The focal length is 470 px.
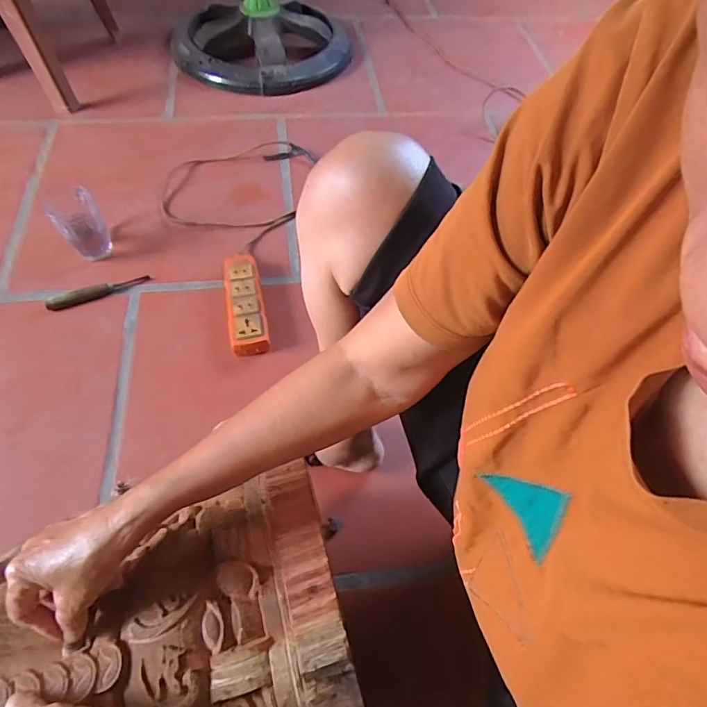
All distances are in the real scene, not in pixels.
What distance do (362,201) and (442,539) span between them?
48.3 centimetres

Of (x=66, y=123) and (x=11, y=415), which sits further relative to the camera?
(x=66, y=123)

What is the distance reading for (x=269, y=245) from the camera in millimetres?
924

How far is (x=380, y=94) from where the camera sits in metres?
1.20

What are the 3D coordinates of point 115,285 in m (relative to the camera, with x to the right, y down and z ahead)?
(-0.423, -0.121, 0.837)

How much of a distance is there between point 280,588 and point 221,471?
130mm

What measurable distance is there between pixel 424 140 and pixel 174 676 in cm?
109.2

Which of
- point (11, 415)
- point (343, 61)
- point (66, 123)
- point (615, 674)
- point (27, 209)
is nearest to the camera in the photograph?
point (615, 674)

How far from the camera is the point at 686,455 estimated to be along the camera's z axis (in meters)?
0.20

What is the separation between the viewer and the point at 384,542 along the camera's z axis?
0.64m

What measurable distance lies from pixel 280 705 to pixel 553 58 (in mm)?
1676

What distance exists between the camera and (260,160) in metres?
1.05

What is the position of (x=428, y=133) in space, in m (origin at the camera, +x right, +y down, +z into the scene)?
(0.176, -0.518, 1.108)

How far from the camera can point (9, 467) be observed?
0.67 meters

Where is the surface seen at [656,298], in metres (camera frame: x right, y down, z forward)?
(0.126, -0.023, 0.196)

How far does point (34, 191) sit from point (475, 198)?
103.9cm

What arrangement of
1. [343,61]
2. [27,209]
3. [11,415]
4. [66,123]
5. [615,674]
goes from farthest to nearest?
[343,61] > [66,123] > [27,209] > [11,415] > [615,674]

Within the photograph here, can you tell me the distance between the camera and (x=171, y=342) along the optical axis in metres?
0.79

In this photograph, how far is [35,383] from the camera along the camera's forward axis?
2.385 feet

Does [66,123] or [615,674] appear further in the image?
[66,123]

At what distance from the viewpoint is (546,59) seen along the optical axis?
4.532 feet

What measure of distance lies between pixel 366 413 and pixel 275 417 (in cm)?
7.2

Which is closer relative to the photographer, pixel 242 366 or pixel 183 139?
pixel 242 366
